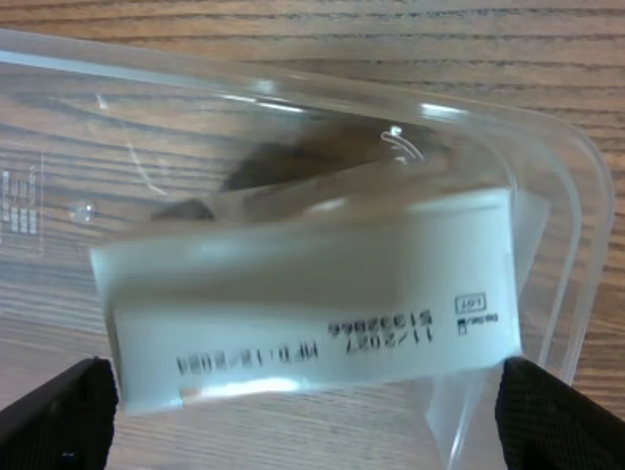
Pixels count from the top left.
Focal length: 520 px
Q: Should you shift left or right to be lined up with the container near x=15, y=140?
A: left
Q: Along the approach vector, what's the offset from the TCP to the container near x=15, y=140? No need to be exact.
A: 0.14 meters
